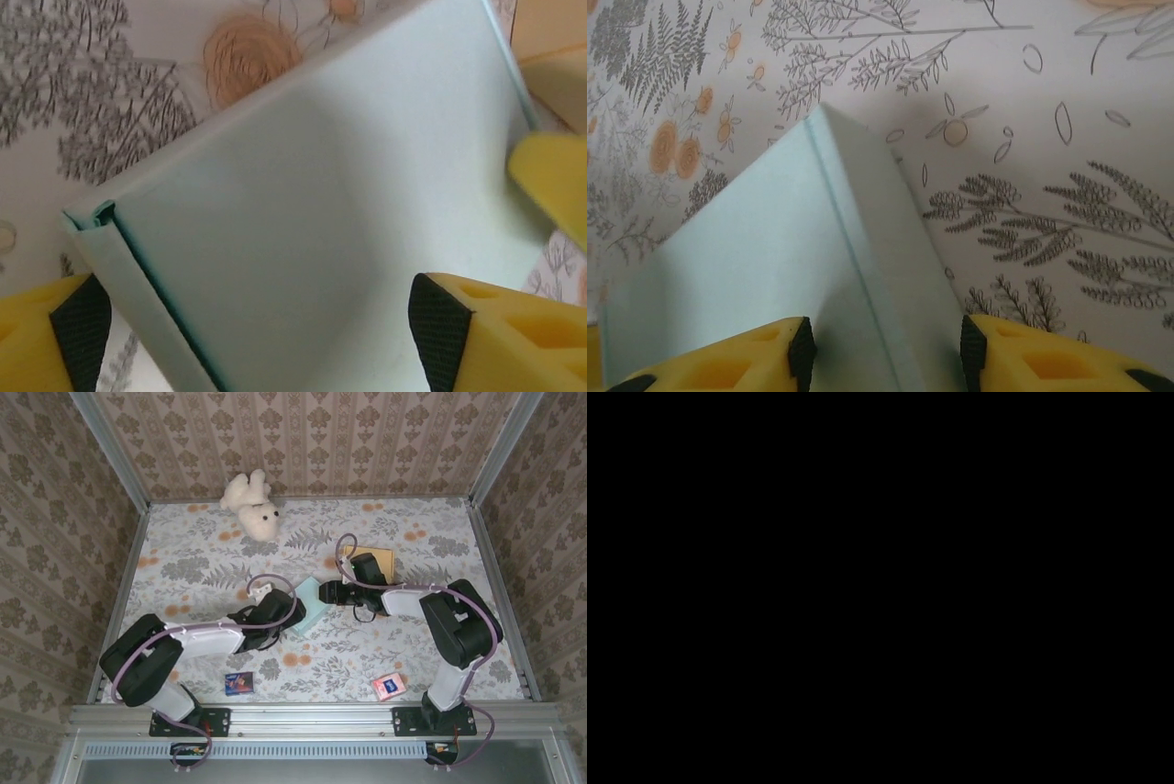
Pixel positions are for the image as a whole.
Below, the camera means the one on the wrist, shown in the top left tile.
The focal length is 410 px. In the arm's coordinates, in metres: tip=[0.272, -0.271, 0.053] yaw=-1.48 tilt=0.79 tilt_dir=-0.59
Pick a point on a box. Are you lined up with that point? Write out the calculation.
Box: pixel (336, 206)
Where the gripper would land, going straight down: (262, 293)
Offset right in the picture ≈ 0.021 m
Offset up in the picture ≈ 0.019 m
Picture right, in the arm's axes = (cos(yaw), sin(yaw)) = (cos(-1.48), sin(-1.48)) = (0.091, -0.996)
Picture up, in the arm's axes = (-sin(yaw), cos(yaw)) = (0.996, 0.091)
Move = offset right × picture right + offset up × picture up = 0.021 × (0.091, -0.996) + 0.019 × (0.996, 0.091) = (0.021, -0.019) m
New position = tip + move = (0.272, -0.271) + (0.021, -0.019) = (0.293, -0.290) m
Distance to move = √(0.021² + (-0.019)²) = 0.028 m
Lined up (within 0.02 m)? 0.028 ≥ 0.02, so no
